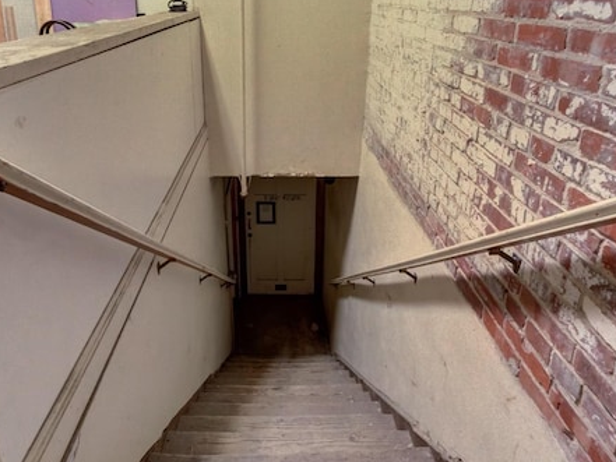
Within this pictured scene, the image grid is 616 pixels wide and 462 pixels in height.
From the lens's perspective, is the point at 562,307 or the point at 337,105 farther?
the point at 337,105

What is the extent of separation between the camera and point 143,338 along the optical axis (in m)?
2.08

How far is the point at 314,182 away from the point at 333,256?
1.02 m

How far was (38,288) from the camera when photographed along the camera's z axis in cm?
116

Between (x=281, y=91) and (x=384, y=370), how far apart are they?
7.05ft

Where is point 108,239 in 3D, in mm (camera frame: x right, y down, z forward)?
(-614, 26, 1623)

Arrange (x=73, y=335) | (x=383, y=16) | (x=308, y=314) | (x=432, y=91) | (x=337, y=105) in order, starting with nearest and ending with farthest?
1. (x=73, y=335)
2. (x=432, y=91)
3. (x=383, y=16)
4. (x=337, y=105)
5. (x=308, y=314)

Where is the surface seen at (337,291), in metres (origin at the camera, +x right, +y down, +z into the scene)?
(0.29, 0.60, 5.40)

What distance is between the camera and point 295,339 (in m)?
6.26

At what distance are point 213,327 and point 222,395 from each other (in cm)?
85

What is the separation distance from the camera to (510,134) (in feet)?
5.09

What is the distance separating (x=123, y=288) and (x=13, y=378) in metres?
0.75

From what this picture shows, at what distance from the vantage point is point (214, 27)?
12.4ft

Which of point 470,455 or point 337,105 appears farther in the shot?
point 337,105

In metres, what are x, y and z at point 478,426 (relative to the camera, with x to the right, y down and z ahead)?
(0.56, 0.64, 1.79)

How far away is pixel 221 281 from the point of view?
4.74 metres

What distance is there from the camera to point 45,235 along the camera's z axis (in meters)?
1.20

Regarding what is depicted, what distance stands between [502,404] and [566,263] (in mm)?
566

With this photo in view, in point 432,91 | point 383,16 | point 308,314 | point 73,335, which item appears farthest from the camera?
point 308,314

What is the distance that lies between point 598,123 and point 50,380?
52.4 inches

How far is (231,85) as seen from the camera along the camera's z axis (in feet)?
13.0

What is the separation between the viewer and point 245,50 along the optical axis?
3870mm

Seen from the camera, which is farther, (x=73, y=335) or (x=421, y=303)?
(x=421, y=303)
